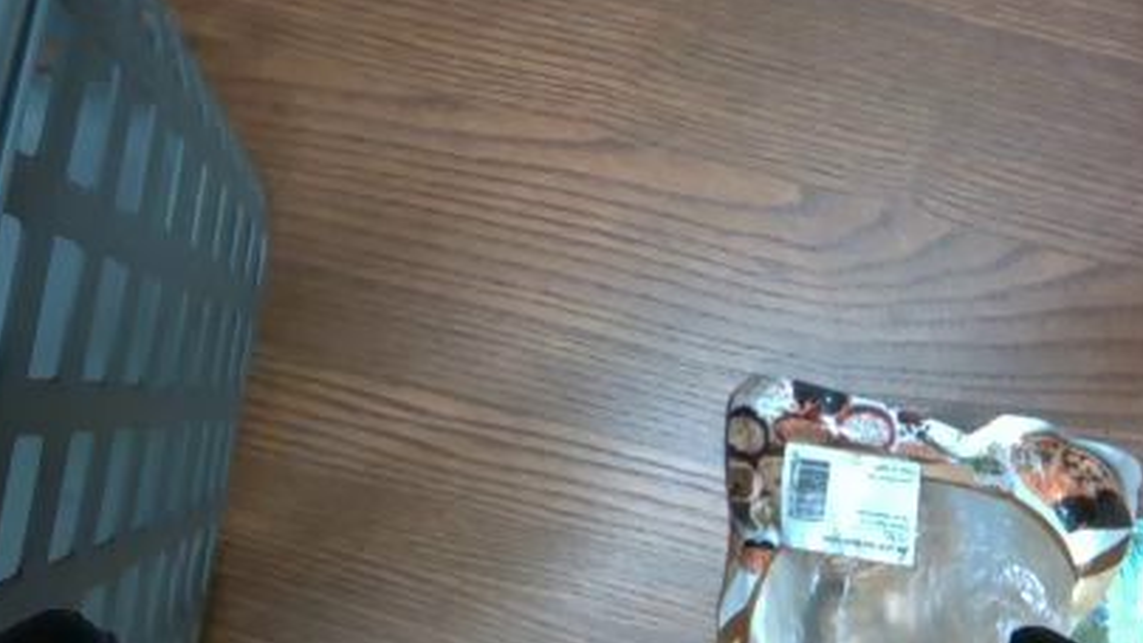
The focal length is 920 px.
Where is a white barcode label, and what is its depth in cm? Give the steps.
Location: (848, 509)
Edges: (782, 494), (916, 513)
Span in the image = √((916 − 782)² + (513 − 494)²) = 135 px
True span ≈ 4.8 cm
Depth = focal length × true span ÷ span in the image = 920 × 4.8 ÷ 135 = 32.7 cm
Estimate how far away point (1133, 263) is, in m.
0.387
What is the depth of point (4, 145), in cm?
10.5
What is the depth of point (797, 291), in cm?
38.3
